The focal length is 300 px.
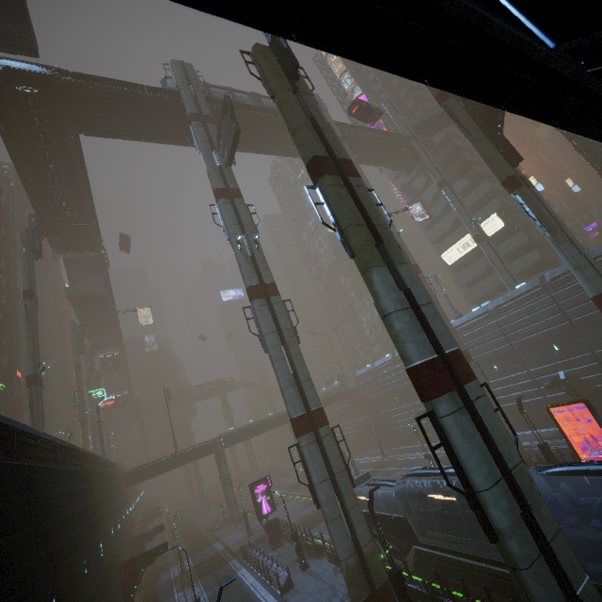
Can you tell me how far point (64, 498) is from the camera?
1308cm

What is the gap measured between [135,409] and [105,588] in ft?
228

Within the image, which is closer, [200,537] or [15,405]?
[15,405]

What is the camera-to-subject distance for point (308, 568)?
22.6m

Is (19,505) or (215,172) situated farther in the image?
(215,172)

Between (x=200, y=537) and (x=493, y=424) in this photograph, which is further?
(x=200, y=537)

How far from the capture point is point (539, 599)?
7.32 m

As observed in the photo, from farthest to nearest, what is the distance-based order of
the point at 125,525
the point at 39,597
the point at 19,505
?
1. the point at 125,525
2. the point at 39,597
3. the point at 19,505

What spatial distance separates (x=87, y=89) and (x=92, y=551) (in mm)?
34403

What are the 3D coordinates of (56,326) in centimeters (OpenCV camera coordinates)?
(-5818, 617, 7175)

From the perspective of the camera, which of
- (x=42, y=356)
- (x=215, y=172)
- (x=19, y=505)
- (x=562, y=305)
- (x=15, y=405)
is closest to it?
(x=19, y=505)

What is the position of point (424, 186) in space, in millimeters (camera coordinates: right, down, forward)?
(21587, -19945, 52531)

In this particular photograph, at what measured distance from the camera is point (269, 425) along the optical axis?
50250 millimetres

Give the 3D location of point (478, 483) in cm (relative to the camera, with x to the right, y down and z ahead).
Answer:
(482, 495, 819)

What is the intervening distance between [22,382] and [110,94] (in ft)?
153

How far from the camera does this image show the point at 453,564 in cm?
1434

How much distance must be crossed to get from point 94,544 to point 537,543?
22.9 meters

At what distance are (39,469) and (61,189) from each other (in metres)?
32.4

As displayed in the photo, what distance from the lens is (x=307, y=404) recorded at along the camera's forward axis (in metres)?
18.1

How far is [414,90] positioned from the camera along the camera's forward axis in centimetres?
5250

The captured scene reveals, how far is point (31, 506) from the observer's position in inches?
376

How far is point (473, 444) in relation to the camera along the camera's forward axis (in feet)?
28.1

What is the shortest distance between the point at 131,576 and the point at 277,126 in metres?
45.4
